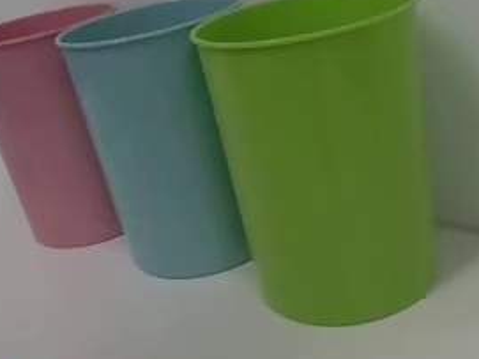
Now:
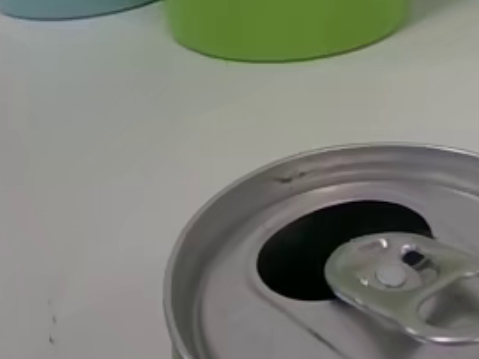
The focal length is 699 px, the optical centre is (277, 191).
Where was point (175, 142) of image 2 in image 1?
out of view
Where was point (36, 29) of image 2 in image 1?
[166, 287]
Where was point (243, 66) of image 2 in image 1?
[312, 328]
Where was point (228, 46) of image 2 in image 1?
[302, 314]
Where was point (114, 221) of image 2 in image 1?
out of view
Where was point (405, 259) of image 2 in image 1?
out of view
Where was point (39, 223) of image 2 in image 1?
out of view
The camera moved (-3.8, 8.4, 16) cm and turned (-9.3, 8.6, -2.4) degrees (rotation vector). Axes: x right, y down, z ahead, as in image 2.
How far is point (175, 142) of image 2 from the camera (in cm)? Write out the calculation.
In image 1: out of view, so can't triangulate
Depth by eye ≈ 31.3 cm
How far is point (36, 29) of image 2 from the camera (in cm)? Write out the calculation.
In image 1: (166, 287)
Lens distortion: small
Corrected for the turn = (166, 287) rotated by (9.3, -8.6, 2.4) degrees = (55, 167)
Disparity in y = 167 - 29 = 138 px
Pixels from centre = 167 - 191 = -24 px
Depth = (focal length × move down - pixels from centre × move ahead) / disparity = (699 × 8.4 - (-24) × 16) / 138 = (5871.6 - (-384)) / 138 = 6255.6 / 138 = 45.3 cm
